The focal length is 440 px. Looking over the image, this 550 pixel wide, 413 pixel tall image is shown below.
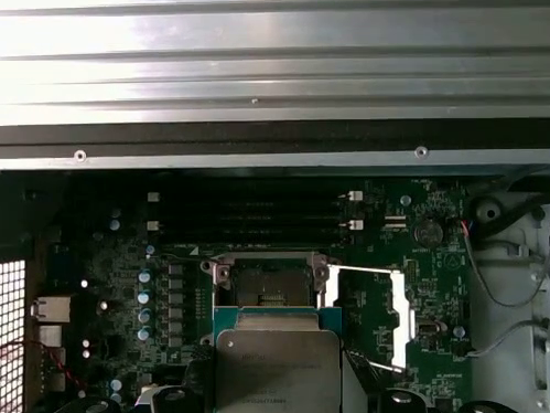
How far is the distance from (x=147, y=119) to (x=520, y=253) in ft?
1.004

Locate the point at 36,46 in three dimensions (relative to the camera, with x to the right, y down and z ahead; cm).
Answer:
(-19.7, -13.2, 34.2)

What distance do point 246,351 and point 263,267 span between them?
6.81 inches

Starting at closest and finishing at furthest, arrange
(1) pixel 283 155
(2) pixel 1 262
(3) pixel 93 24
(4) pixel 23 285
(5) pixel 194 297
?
1. (1) pixel 283 155
2. (2) pixel 1 262
3. (4) pixel 23 285
4. (5) pixel 194 297
5. (3) pixel 93 24

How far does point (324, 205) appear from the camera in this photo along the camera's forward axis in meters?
0.322

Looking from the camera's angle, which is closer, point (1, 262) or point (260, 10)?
point (1, 262)

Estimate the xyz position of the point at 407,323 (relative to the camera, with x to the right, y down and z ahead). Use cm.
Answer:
(7.9, 6.9, 26.8)

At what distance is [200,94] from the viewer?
345 millimetres

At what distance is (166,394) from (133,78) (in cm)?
29.3

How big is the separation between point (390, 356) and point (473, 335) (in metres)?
0.069

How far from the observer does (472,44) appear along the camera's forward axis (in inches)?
13.86

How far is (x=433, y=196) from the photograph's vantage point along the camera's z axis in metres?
0.328

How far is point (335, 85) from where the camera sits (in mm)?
348

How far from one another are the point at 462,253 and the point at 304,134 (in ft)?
0.678

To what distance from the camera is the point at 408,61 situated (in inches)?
13.79

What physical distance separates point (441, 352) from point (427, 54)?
0.228 m

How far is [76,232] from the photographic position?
0.318 metres

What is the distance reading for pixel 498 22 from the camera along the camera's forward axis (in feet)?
1.158

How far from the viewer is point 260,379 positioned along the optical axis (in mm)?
147

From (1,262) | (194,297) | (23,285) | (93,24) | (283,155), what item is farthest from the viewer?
(93,24)

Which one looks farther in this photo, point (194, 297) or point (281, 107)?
point (281, 107)

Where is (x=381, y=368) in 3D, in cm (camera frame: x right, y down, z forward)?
(7.6, 11.5, 32.0)

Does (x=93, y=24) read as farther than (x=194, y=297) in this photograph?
Yes
